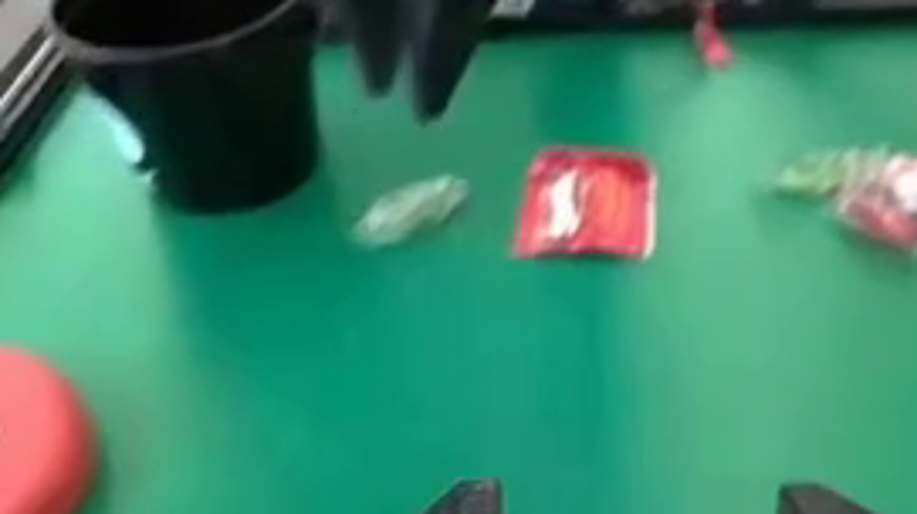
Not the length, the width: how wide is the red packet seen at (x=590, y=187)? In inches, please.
2.9 inches
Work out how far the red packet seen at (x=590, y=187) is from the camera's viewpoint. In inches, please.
24.4 inches
